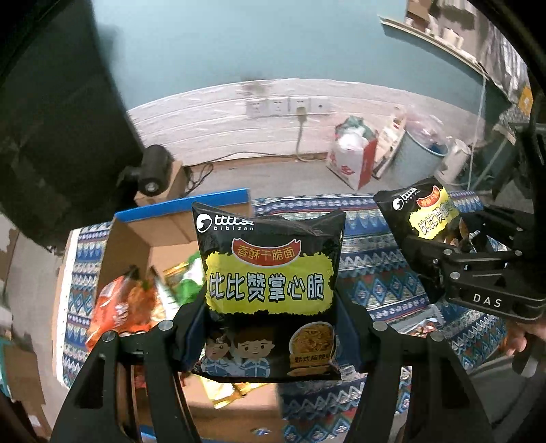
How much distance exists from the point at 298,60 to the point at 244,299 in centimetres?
80.5

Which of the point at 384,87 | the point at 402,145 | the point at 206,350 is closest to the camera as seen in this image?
the point at 206,350

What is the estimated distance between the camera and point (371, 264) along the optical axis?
326 millimetres

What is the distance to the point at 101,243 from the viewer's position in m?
0.359

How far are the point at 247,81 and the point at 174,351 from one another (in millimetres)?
824

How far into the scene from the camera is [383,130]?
77.3 cm

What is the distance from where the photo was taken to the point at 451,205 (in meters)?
0.141

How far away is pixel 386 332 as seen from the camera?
0.216 ft

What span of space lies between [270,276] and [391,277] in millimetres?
314

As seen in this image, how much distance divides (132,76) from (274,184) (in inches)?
30.83

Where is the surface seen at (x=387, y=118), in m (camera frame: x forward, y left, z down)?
(0.758, -0.532, -0.514)

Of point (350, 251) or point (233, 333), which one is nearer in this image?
point (233, 333)

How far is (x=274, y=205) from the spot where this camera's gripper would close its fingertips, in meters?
0.245

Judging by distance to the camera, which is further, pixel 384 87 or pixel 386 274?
pixel 384 87

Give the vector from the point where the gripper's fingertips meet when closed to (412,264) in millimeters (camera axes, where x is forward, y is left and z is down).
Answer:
(17, -120, -5)

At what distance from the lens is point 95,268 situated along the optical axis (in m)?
0.335

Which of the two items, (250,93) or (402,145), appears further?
(402,145)

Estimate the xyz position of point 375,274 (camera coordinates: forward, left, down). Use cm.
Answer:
(31.8, -17.5, 7.6)

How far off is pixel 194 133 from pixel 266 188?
406 mm

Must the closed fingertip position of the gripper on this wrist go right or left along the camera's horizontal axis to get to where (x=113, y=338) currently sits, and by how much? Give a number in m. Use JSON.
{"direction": "left", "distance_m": 0.063}

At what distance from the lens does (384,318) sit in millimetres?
279

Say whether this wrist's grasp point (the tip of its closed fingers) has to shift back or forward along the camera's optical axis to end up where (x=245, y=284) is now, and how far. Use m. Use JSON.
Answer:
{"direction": "back", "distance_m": 0.042}

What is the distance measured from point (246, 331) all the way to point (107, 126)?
0.842 meters

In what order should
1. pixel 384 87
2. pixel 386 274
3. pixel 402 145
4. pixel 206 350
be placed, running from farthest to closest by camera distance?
pixel 402 145, pixel 384 87, pixel 386 274, pixel 206 350

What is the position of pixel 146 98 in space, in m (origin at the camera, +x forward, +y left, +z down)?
(0.602, 0.499, -0.524)

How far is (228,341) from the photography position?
0.084 metres

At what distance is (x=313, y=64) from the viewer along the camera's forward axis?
0.581 metres
